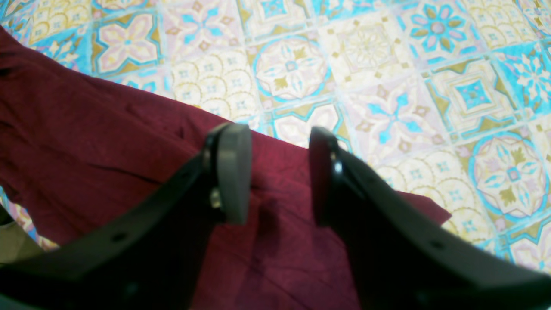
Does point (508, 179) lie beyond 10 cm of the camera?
Yep.
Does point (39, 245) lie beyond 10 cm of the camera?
Yep.
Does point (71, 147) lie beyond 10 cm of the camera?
Yep.
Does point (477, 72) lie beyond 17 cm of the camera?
Yep.
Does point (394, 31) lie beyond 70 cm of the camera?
Nope.
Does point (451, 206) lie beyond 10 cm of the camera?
Yep.
